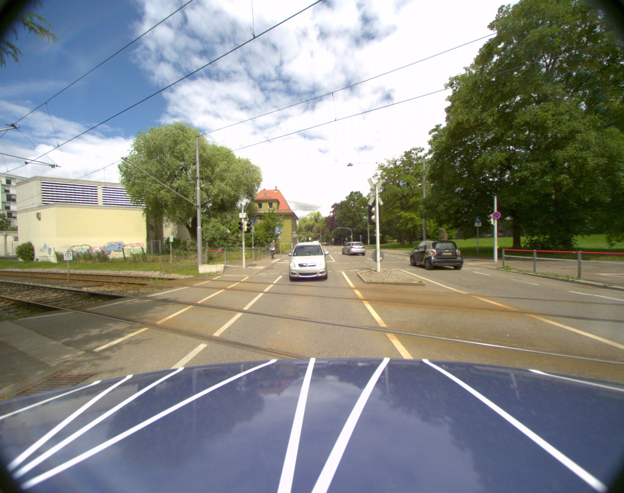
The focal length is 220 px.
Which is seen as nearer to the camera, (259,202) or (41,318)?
(41,318)

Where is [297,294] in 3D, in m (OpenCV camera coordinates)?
(-0.51, 1.54, 7.35)

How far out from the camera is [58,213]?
87.3ft

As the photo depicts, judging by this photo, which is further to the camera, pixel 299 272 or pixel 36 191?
pixel 36 191

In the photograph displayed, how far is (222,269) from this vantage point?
14.1 metres

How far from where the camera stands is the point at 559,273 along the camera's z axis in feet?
26.7

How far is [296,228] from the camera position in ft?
164

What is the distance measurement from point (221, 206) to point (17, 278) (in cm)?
2067

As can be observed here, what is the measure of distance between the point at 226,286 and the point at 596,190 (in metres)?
18.1

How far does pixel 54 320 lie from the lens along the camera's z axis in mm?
5346

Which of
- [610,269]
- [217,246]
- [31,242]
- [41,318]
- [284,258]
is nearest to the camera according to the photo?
[41,318]

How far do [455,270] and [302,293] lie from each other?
7.04 m

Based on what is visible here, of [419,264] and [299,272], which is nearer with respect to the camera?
[299,272]

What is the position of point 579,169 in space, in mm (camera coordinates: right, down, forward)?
(12830, -3832, 10547)

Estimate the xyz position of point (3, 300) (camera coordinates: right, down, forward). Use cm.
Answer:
(-1153, 191, 815)

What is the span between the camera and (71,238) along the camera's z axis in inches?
1069

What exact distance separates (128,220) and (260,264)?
25090 mm

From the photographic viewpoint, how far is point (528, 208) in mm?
14975

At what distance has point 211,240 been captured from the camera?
28.0 metres

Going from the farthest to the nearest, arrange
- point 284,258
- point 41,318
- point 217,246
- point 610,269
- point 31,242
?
1. point 31,242
2. point 217,246
3. point 284,258
4. point 610,269
5. point 41,318

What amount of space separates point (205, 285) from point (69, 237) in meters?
31.0

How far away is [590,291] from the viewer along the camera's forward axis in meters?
5.99

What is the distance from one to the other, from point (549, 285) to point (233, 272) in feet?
44.2
